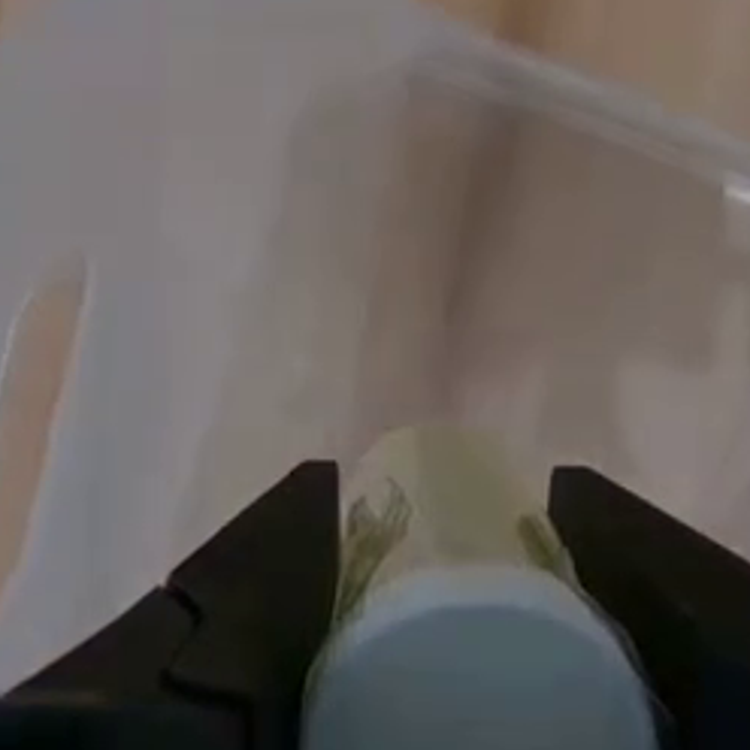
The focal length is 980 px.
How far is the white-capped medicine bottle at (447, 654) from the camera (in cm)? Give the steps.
Real size ≈ 2.2 cm
Opposite edges: (316, 654), (636, 654)
Apparent size = 636 - 316 = 320 px
Distance = focal length * real size / apparent size = 980 * 2.2 / 320 = 6.7 cm
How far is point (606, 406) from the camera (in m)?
0.170
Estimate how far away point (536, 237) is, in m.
0.163
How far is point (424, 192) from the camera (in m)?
0.164
